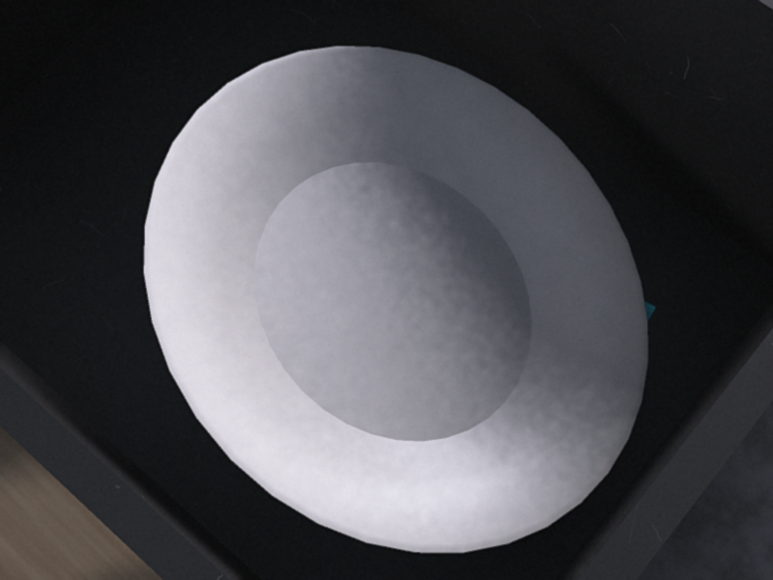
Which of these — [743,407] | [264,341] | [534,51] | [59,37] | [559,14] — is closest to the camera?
[743,407]

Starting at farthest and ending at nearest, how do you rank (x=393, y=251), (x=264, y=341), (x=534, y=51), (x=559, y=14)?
(x=534, y=51) → (x=559, y=14) → (x=393, y=251) → (x=264, y=341)

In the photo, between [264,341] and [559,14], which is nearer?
[264,341]

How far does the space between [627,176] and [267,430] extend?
0.850 ft

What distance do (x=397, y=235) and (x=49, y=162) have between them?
0.22 metres

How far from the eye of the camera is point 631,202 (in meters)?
0.55

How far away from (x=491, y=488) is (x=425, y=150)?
0.493ft

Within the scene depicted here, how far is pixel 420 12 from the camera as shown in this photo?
1.925 ft

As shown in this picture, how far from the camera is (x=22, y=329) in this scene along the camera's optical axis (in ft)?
1.78

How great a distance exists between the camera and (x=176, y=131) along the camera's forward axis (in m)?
0.58

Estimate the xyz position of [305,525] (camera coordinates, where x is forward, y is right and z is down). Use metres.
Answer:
(0.505, -0.037, 0.109)

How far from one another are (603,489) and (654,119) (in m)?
0.17

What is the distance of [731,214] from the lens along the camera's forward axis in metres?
0.53

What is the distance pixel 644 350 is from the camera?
459 millimetres

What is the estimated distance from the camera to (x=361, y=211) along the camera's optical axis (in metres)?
0.45

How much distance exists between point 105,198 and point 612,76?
0.858 ft

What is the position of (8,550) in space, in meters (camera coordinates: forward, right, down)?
(0.510, -0.176, 0.122)

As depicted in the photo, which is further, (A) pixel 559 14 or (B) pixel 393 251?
(A) pixel 559 14

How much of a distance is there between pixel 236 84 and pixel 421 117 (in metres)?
0.09

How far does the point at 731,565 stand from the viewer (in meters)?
0.49

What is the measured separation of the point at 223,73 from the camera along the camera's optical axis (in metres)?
0.59

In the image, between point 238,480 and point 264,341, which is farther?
point 238,480

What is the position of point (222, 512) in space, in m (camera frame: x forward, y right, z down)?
(0.508, -0.076, 0.104)
